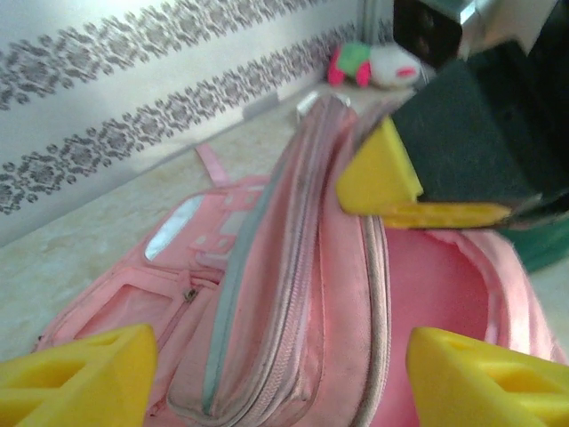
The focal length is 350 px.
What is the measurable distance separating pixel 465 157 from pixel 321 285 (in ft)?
0.25

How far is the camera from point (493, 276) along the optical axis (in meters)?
0.25

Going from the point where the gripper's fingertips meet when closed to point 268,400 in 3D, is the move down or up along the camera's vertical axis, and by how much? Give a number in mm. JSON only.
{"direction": "down", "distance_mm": 37}

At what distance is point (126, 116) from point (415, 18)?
0.51 m

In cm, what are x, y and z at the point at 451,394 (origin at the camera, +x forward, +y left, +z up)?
(7.2, -3.6, -3.7)

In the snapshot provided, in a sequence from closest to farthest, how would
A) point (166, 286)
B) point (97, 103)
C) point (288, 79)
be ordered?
1. point (166, 286)
2. point (97, 103)
3. point (288, 79)

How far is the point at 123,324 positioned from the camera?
0.33 meters

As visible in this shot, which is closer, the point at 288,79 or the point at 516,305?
the point at 516,305

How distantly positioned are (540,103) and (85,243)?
53.6cm

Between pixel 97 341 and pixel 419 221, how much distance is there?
4.96 inches

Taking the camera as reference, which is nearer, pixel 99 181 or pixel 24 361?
pixel 24 361

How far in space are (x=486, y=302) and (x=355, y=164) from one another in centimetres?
17.4

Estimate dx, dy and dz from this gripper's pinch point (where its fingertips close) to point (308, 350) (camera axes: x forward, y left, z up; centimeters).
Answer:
(5.1, -1.1, -2.1)

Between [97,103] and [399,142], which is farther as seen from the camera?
[97,103]

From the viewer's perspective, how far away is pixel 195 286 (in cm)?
32.3

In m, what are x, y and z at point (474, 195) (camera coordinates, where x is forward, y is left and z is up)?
(0.117, -0.066, 0.007)

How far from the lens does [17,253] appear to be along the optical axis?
0.49 metres

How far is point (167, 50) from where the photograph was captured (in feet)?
1.85

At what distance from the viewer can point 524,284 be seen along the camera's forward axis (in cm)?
25.4

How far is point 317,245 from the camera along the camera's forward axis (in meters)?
0.16

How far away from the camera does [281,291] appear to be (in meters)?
0.14

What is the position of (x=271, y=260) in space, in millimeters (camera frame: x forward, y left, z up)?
(161, 3, -20)

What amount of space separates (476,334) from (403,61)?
635mm

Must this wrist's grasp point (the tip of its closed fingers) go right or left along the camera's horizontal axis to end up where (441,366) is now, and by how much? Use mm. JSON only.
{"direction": "right", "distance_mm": 35}

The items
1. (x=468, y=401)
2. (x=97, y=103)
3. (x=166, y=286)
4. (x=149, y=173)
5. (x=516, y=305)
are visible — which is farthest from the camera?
(x=149, y=173)

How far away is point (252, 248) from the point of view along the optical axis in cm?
17.2

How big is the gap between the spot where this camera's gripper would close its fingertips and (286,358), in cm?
5.1
